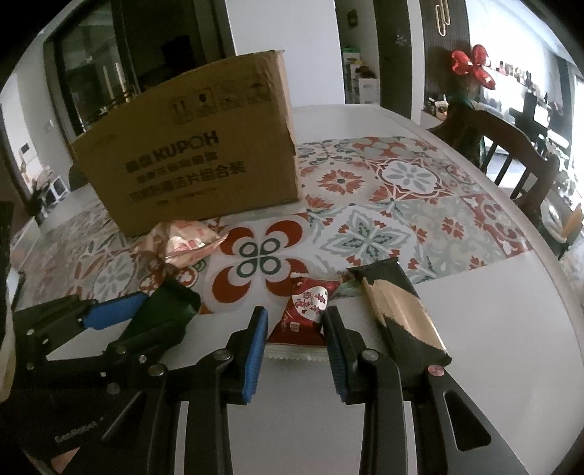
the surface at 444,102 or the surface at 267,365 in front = the surface at 267,365
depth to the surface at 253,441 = 9.1 cm
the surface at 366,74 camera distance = 252.1 cm
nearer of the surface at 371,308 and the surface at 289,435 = the surface at 289,435
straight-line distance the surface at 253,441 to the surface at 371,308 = 11.3 cm
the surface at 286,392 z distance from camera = 11.1 cm
